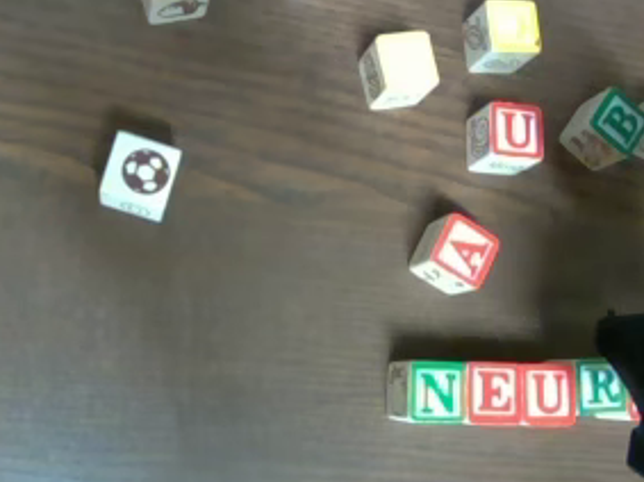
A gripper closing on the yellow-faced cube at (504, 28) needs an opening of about 4.0 centimetres.
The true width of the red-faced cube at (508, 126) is 3.8 centimetres.
